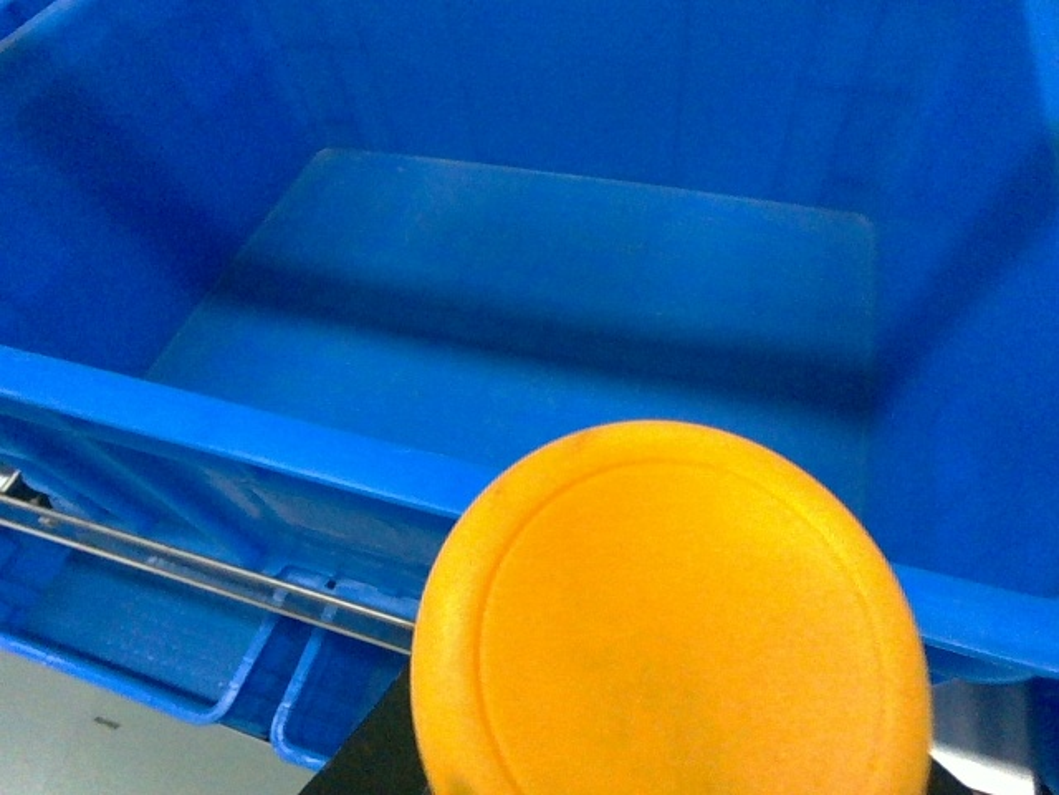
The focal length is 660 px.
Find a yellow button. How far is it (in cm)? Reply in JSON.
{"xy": [670, 618], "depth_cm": 6.9}
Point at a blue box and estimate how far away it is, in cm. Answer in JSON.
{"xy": [250, 434], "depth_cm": 17.2}
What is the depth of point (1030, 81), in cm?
23.8
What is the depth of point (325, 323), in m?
0.416
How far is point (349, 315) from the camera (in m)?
0.419
